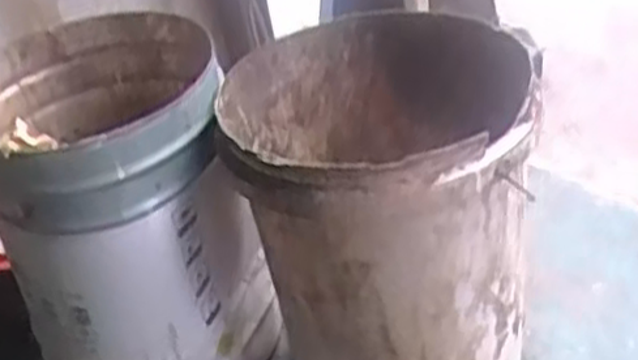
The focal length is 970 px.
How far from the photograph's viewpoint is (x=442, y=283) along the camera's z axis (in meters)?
0.846

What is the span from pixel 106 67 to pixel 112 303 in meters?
0.277

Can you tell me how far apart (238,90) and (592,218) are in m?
0.468

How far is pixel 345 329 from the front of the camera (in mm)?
871

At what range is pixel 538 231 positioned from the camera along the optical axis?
1.175 m

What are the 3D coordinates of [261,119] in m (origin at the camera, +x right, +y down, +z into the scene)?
(-0.055, -0.059, 0.936)

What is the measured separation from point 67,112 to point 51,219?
0.234 m

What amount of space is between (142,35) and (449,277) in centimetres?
41.4

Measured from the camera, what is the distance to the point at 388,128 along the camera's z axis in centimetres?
101.1

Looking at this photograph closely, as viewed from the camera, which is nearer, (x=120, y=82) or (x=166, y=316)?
(x=166, y=316)

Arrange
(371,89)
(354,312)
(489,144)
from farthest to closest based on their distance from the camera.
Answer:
(371,89)
(354,312)
(489,144)

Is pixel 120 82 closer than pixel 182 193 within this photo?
No

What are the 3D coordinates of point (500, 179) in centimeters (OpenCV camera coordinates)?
(14.6, -0.1, 77.6)

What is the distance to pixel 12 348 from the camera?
107.5 cm

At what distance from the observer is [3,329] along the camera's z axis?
106.9 centimetres

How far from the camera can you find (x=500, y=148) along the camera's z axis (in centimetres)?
77.4

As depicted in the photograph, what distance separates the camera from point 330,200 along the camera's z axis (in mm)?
774

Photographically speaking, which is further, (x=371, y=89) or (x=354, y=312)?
(x=371, y=89)

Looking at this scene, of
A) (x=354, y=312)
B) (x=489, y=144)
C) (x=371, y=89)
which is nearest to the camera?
(x=489, y=144)

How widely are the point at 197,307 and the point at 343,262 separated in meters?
0.176

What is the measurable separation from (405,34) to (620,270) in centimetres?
35.0

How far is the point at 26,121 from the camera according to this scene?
995mm

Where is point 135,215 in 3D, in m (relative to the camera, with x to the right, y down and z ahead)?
(-0.158, 0.031, 0.835)
